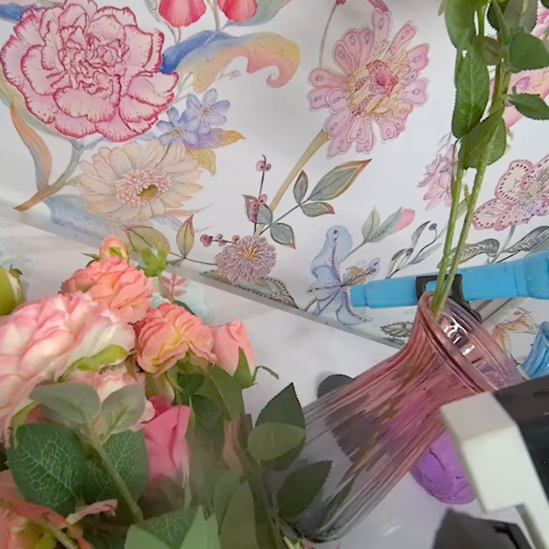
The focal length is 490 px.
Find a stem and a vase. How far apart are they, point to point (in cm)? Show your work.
Stem: pixel (322, 136), depth ≈ 57.0 cm
Vase: pixel (375, 422), depth ≈ 38.1 cm
Difference in the image plane ≈ 25.7 cm
Depth difference = 57.0 - 38.1 = 18.9 cm
Straight-line distance = √(difference in the image plane² + depth difference²) = √(25.7² + 18.9²) = 31.9 cm
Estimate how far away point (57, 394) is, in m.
0.214
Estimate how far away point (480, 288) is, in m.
0.502
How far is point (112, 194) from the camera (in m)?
0.555
